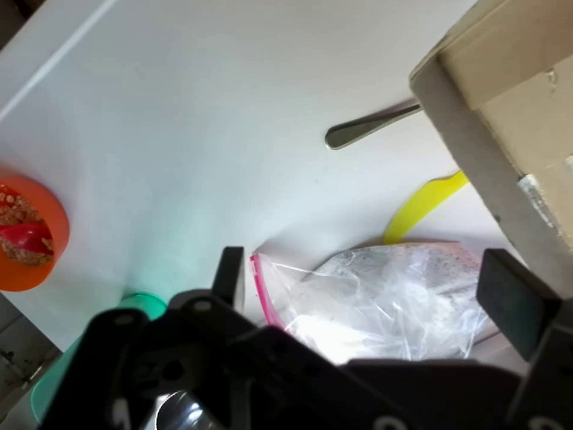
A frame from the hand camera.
(1) Determine the distance from the point at (265, 19) to the point at (419, 97). Give it in millimetres. Digits only.
Solution: 192
(2) Along the viewing direction, how far away is the point at (419, 97) (millimetres)? Digits only.
Solution: 223
(3) Which is nearer to the camera, would you say: the point at (116, 399) or the point at (359, 147)?
Solution: point at (116, 399)
(4) Out of the point at (398, 90) and the point at (572, 386), which is closer in?
Solution: point at (572, 386)
(5) I want to know how far the point at (453, 402) is from the point at (359, 147). Give it in millimetres. Digits only.
Solution: 327
(6) For this image, determine the depth of the point at (265, 19). Give it in millimetres. Digits only.
Solution: 362
